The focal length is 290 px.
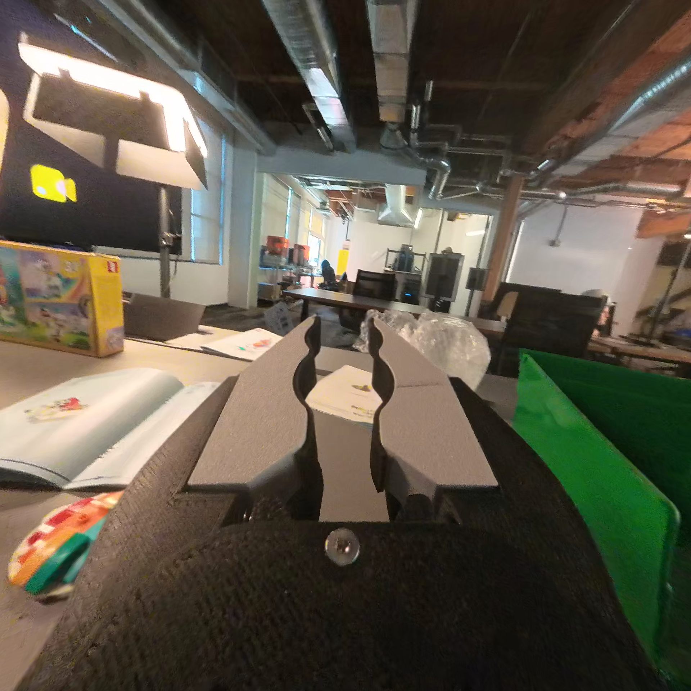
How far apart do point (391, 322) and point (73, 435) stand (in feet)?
1.528

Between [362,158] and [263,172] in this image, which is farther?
[263,172]

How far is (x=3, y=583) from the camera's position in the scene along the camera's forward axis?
138mm

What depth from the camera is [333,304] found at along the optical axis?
235.8 cm

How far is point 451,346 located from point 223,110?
15.354ft

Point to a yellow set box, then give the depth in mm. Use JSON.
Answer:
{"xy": [56, 299], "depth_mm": 398}

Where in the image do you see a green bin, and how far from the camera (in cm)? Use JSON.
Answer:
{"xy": [598, 448], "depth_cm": 14.6}

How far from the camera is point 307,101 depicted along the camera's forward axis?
3.749m

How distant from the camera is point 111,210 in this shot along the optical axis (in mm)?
1657

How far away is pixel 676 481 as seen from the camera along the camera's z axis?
1.002 ft

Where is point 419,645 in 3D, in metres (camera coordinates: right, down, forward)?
(0.010, 0.041, 0.040)

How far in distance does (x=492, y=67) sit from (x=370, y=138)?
1865 millimetres

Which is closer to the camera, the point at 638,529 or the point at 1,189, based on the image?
the point at 638,529

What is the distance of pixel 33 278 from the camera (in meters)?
0.395

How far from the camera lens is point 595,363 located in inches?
12.69

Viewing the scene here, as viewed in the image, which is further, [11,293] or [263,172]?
[263,172]

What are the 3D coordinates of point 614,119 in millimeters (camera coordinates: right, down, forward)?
(2605, -2190, 2811)

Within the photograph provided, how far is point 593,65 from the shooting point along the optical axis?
2.543m

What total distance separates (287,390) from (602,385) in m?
0.383
